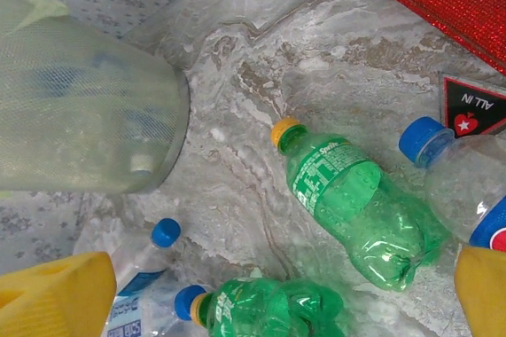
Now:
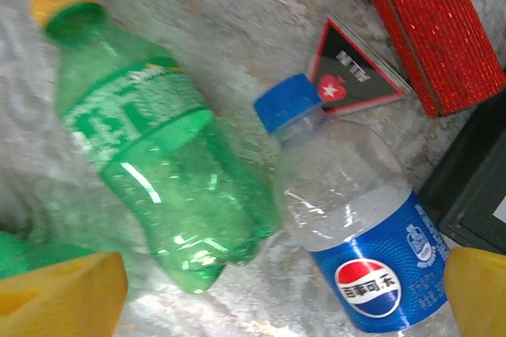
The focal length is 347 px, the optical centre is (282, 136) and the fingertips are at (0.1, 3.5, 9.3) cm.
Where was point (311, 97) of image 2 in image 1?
[435, 128]
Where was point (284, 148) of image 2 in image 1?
[428, 170]
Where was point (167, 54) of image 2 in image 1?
[341, 136]
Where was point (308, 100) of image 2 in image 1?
[432, 130]
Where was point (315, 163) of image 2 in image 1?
[450, 171]
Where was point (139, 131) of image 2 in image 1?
[328, 179]
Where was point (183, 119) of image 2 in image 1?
[353, 167]
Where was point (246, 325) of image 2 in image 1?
out of view
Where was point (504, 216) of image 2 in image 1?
out of view
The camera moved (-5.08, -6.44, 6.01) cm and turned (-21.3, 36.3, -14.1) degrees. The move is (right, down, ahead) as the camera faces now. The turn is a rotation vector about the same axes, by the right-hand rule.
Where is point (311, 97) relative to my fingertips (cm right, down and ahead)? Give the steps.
Same point in image 1: (435, 128)
Lens distortion: small
Corrected for the turn = (435, 128) rotated by (21.3, -36.3, 14.1) degrees = (221, 5)
Parallax in y = 5 − 97 = -92 px
Pixels from centre = 5 − 136 = -131 px
Depth = (focal length × move down − pixels from centre × move ahead) ÷ parallax = (347 × (-6.44) − (-131) × 6.01) ÷ (-92) = (-2234.68 − (-787.31)) ÷ (-92) = -1447.37 ÷ (-92) = 15.7 cm
Right of the camera = (x − centre x) × depth ÷ focal length = (311 − 282) × 15.7 ÷ 347 = 1.3 cm
Down from the camera = (y − centre y) × depth ÷ focal length = (97 − 136) × 15.7 ÷ 347 = -1.8 cm
From the fingertips = (right, down, depth) − fingertips = (1.3, -1.8, 15.7) − (0.1, 3.5, 9.3) = (1.2, -5.3, 6.4) cm
Between the fingers? no
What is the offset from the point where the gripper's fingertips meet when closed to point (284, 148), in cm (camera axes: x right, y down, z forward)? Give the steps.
Same point in image 1: (428, 170)
Lens distortion: small
Corrected for the turn = (428, 170) rotated by (21.3, -36.3, 14.1) degrees = (203, 43)
Parallax in y = 43 − 148 = -105 px
Pixels from centre = 43 − 136 = -93 px
Depth = (focal length × move down − pixels from centre × move ahead) ÷ parallax = (347 × (-6.44) − (-93) × 6.01) ÷ (-105) = (-2234.68 − (-558.93)) ÷ (-105) = -1675.75 ÷ (-105) = 16.0 cm
Right of the camera = (x − centre x) × depth ÷ focal length = (284 − 282) × 16.0 ÷ 347 = 0.1 cm
Down from the camera = (y − centre y) × depth ÷ focal length = (148 − 136) × 16.0 ÷ 347 = 0.6 cm
From the fingertips = (right, down, depth) − fingertips = (0.1, 0.6, 16.0) − (0.1, 3.5, 9.3) = (0.0, -2.9, 6.7) cm
Between the fingers? no
